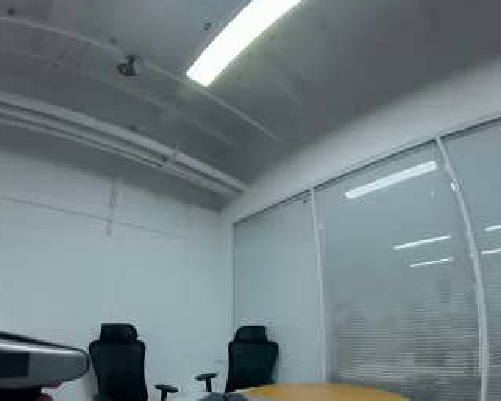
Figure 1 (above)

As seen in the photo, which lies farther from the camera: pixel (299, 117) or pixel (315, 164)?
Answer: Looks like pixel (299, 117).
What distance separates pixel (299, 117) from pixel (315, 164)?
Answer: My estimate is 0.71 m.
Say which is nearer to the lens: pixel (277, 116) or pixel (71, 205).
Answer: Pixel (71, 205) is closest.
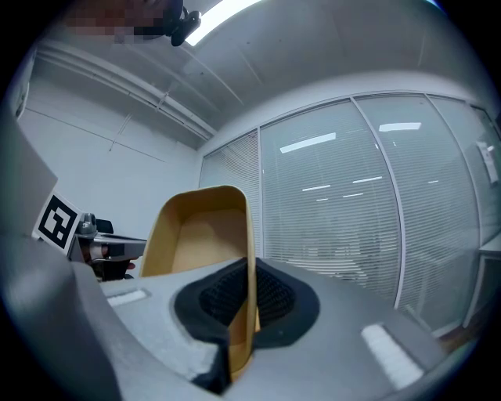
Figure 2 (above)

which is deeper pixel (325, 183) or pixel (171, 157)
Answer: That would be pixel (171, 157).
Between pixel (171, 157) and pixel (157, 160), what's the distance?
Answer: Somewhere around 0.26 m.
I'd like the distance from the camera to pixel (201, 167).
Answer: Pixel (201, 167) sits about 1.88 m away.
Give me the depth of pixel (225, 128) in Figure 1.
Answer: 3.15 m from the camera.
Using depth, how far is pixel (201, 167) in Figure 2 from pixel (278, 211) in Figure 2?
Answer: The distance is about 1.54 m.
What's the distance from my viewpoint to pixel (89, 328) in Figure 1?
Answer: Roughly 1.60 m from the viewpoint.
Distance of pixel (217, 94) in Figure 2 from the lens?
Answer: Somewhere near 1.83 m.
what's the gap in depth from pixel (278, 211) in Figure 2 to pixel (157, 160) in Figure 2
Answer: Looks like 0.48 m.
